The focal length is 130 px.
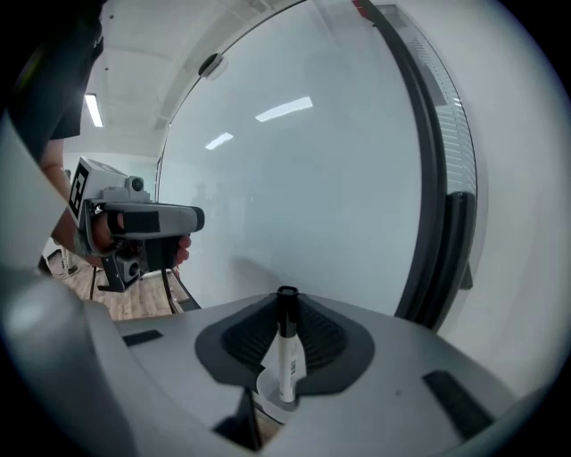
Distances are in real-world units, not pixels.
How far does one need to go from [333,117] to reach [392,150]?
0.065 m

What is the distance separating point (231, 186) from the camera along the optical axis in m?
0.196

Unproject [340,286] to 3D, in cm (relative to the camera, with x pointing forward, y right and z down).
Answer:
(11.5, 5.1, 5.6)

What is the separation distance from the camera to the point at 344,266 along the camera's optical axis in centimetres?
11.2

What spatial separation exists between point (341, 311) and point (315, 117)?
173 millimetres

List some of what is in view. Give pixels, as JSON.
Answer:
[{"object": "marker", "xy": [287, 352]}]

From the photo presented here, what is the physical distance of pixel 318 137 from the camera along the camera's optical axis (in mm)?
117

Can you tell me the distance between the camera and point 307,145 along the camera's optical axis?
12.4cm

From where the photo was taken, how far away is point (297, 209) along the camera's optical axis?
0.446 feet

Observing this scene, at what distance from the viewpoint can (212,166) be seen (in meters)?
0.230

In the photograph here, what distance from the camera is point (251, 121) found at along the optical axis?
6.59 inches

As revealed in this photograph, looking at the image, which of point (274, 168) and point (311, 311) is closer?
point (311, 311)

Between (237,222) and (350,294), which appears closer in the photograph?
(350,294)

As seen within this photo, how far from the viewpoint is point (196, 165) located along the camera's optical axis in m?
0.279

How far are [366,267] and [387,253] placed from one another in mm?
21

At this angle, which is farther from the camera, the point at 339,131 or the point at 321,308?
the point at 339,131

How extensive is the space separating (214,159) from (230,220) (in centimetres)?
13.5

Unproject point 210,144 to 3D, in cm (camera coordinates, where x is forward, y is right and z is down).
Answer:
(23.8, -16.3, -17.8)
